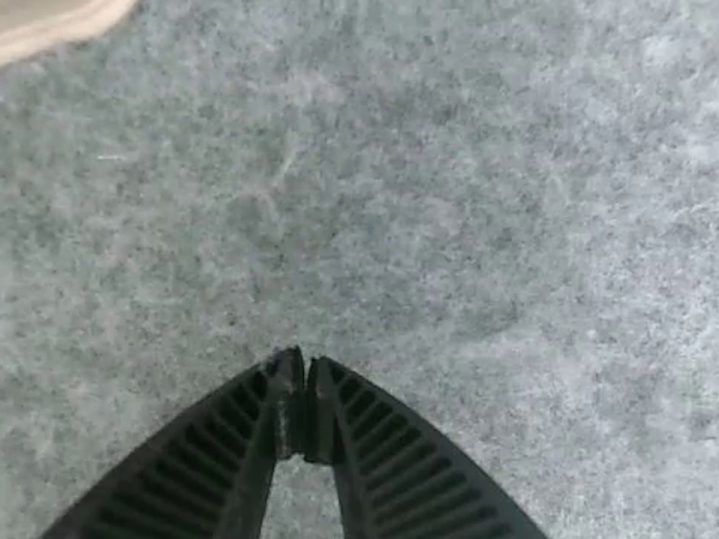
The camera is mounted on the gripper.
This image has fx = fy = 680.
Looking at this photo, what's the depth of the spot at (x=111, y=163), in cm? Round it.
Approximately 13 centimetres
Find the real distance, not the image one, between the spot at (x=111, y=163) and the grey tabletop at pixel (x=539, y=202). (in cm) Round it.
Approximately 9 centimetres
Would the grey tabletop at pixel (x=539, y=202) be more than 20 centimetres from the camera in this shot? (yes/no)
No
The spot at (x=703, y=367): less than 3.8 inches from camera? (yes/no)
No
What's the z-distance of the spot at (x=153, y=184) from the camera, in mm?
Approximately 133 millimetres
